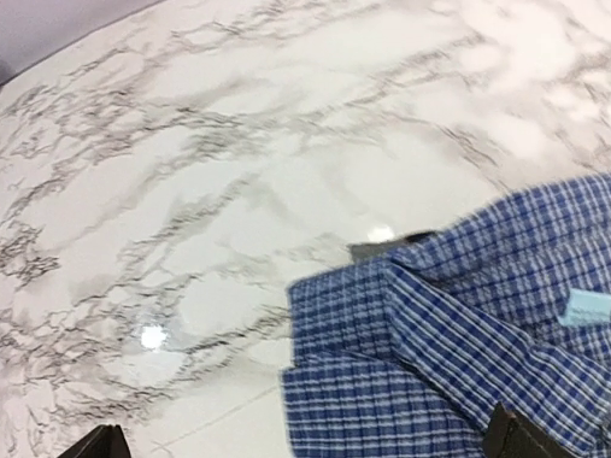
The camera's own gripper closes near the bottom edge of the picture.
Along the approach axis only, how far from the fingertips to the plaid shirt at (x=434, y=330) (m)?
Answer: Roughly 0.067 m.
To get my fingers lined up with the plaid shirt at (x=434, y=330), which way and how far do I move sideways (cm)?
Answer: Right 5.6 cm.
